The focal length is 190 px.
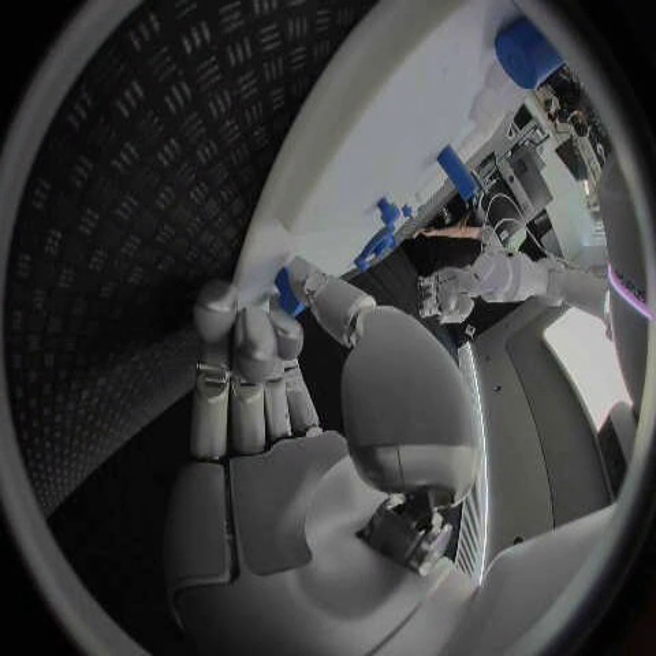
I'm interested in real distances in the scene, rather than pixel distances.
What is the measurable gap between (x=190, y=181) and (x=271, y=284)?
8.9 cm

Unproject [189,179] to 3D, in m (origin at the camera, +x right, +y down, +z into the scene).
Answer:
(-0.041, -0.036, 0.041)

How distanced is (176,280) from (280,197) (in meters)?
0.054

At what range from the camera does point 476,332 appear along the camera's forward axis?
2.503 metres

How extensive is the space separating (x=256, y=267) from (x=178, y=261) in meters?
0.043

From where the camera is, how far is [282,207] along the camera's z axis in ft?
0.215

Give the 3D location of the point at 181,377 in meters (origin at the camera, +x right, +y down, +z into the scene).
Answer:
(-0.123, 0.035, 0.131)

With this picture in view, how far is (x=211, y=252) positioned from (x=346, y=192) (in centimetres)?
6.3

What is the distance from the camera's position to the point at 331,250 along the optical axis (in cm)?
16.5

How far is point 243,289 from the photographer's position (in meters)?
0.105

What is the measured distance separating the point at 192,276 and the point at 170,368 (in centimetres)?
7.5

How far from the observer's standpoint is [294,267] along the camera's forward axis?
4.57 inches

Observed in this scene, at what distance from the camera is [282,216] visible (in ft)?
0.221

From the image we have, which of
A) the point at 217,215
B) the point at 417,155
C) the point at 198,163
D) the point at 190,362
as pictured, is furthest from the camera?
the point at 190,362

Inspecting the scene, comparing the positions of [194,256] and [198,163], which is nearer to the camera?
[198,163]

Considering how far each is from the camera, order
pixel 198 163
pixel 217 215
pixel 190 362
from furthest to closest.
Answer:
1. pixel 190 362
2. pixel 217 215
3. pixel 198 163

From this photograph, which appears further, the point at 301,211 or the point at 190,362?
the point at 190,362

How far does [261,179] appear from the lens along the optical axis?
6.3cm

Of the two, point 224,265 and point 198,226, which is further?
point 224,265

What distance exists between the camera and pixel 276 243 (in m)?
0.093

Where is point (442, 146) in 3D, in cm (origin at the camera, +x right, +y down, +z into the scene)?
(8.6, -10.5, 9.2)

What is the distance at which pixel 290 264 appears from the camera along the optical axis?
0.120 m

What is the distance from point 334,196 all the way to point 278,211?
23 mm
